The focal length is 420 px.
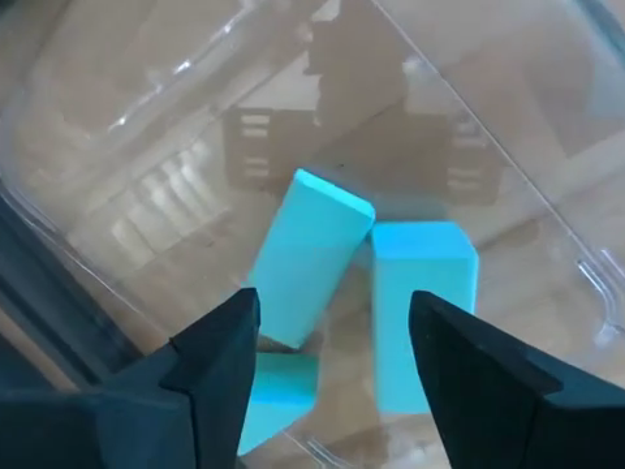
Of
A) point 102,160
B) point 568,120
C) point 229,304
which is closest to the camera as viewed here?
point 229,304

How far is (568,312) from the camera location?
16.5 centimetres

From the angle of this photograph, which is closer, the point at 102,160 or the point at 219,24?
the point at 219,24

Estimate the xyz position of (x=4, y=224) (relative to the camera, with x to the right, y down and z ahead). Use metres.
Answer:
(-0.124, -0.004, 0.164)

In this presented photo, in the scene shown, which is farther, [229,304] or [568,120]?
[568,120]

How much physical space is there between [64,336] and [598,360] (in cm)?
21.7

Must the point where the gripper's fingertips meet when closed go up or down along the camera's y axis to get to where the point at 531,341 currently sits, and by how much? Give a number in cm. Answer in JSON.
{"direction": "down", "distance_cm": 2.3}

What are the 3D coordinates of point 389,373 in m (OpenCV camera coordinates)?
(0.026, 0.047, 0.142)

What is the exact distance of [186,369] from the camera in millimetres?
65

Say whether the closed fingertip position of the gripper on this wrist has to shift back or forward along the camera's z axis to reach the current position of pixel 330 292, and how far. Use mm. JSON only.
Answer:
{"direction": "forward", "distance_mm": 43}

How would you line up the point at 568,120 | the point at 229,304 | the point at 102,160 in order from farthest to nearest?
1. the point at 102,160
2. the point at 568,120
3. the point at 229,304

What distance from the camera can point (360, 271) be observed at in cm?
16.9

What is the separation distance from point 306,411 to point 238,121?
110 mm

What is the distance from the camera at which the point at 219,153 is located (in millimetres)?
158

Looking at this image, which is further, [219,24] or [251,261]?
[251,261]

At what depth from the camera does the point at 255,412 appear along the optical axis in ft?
0.51

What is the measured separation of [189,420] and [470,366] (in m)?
0.05

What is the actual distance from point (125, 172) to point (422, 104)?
115mm

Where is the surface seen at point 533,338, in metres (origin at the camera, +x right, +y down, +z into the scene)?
(0.088, 0.041, 0.170)

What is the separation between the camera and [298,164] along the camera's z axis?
0.514 ft

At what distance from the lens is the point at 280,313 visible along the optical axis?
0.517ft

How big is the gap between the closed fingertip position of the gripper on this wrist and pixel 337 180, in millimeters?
62

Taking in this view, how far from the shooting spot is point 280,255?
15.0cm

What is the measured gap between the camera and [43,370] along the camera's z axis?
0.20 m

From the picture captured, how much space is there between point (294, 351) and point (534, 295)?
3.85 inches

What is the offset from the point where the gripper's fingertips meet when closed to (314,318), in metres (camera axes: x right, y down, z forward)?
(-0.005, 0.011, 0.047)

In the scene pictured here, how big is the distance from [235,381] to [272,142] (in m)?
0.10
